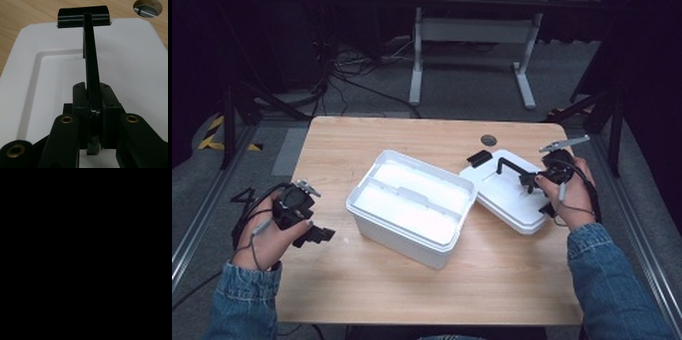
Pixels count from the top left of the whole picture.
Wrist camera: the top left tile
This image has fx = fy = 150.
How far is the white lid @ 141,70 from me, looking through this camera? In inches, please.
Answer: The camera is 7.2in from the white lid @ 141,70.
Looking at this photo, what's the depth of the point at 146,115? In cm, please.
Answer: Around 14.5cm.
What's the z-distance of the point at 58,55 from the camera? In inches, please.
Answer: Roughly 8.1in.
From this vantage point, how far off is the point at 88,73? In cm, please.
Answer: Somewhere near 9.7cm.
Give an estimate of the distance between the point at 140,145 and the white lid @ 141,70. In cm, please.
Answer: Roughly 14.0cm in a straight line.
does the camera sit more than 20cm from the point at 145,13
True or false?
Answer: True.
